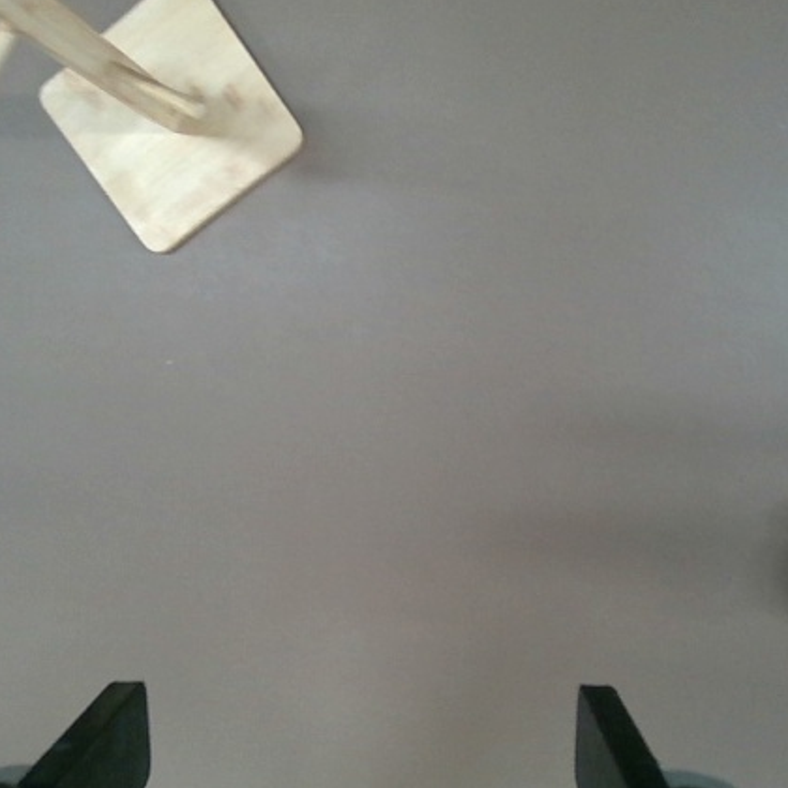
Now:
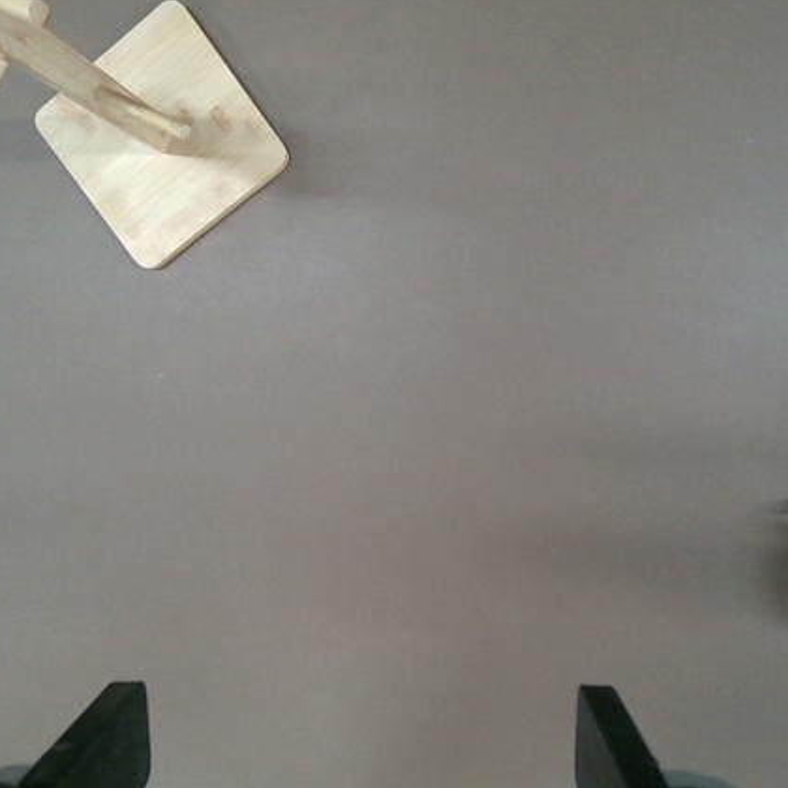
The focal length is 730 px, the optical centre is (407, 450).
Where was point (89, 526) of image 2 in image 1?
[95, 515]
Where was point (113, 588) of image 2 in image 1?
[119, 578]
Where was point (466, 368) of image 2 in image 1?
[483, 359]
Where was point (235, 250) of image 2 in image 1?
[247, 234]
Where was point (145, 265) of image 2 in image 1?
[154, 249]
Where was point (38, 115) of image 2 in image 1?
[44, 91]
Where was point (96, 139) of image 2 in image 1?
[104, 117]
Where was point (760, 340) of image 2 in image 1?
[786, 333]
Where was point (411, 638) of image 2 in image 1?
[423, 633]
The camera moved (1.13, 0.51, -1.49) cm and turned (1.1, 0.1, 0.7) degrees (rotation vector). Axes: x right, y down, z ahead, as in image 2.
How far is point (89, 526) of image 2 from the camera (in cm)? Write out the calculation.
In image 1: (95, 515)
Lens distortion: small
Corrected for the turn = (95, 515) rotated by (-1.1, -0.1, -0.7) degrees = (94, 533)
Disparity in y = 533 − 526 = 7 px, too small to triangulate
Depth ≈ 67.2 cm
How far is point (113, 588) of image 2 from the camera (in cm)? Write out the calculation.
In image 1: (119, 578)
Lens distortion: small
Corrected for the turn = (119, 578) rotated by (-1.1, -0.1, -0.7) degrees = (118, 596)
Disparity in y = 596 − 588 = 8 px, too small to triangulate
Depth ≈ 68.0 cm
